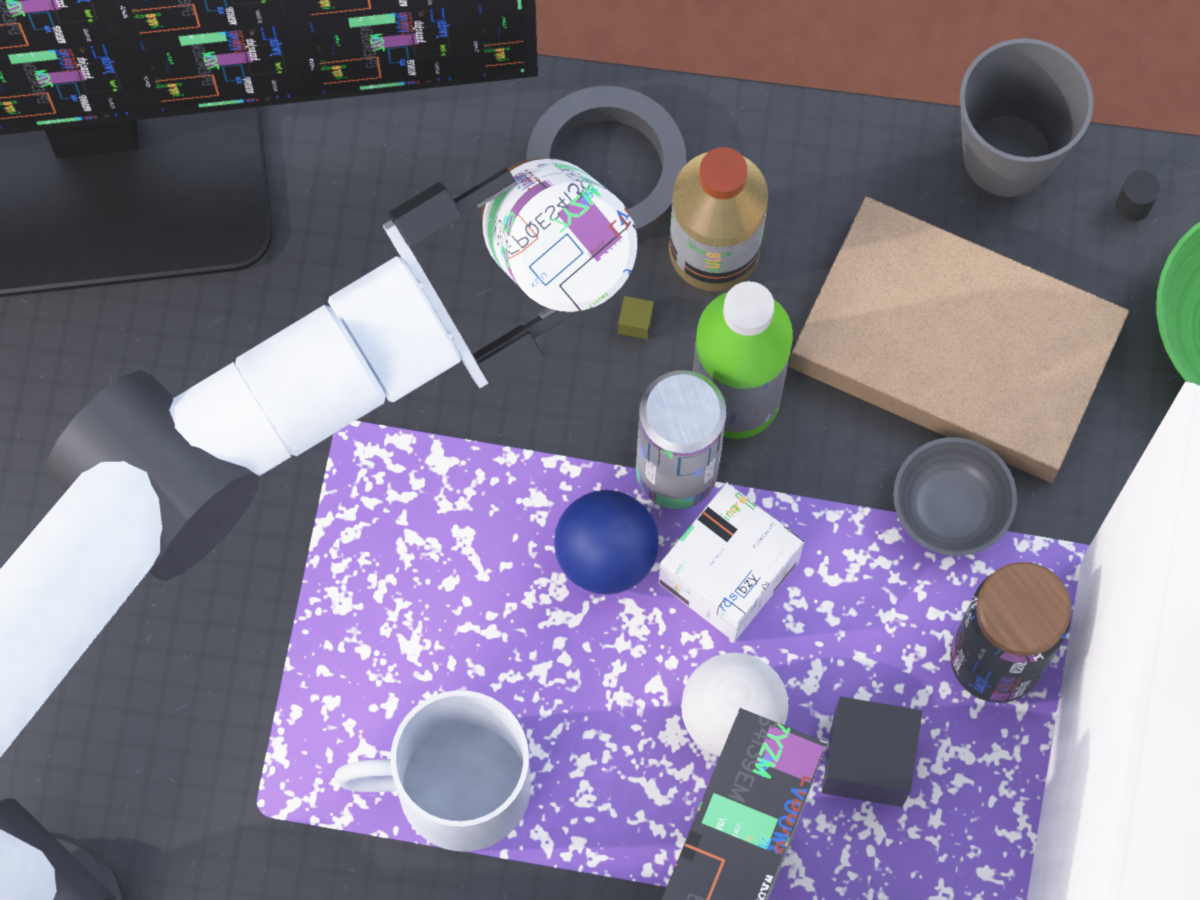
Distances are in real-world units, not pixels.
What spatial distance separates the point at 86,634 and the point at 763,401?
526 mm

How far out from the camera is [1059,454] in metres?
2.031

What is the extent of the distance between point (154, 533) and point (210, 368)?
0.393 metres

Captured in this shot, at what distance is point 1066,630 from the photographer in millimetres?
1905

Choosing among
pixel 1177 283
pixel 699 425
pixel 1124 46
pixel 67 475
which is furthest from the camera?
pixel 1124 46

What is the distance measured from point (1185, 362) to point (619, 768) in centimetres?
45.5

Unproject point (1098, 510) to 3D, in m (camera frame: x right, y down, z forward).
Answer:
(0.324, 0.039, 2.053)

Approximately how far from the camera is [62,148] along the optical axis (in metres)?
2.094

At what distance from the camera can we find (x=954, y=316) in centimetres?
205.8

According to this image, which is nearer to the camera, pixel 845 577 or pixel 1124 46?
pixel 845 577

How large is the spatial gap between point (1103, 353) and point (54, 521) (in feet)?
2.390

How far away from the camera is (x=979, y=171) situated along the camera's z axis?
6.845 ft

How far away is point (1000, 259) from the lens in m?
2.069

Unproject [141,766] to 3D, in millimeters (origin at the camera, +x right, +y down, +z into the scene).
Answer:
(-290, 200, 2000)

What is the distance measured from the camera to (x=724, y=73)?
3120 millimetres

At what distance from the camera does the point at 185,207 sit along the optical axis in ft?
6.889

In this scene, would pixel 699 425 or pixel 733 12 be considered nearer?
pixel 699 425

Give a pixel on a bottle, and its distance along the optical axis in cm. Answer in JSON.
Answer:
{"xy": [745, 355], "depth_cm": 193.2}
